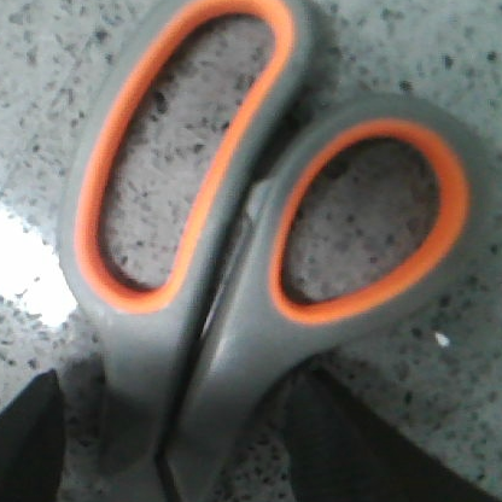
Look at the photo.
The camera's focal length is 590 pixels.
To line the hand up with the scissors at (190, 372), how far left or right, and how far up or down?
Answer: right: 0.1cm / up: 0.9cm
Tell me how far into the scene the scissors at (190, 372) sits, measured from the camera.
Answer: 11.4cm
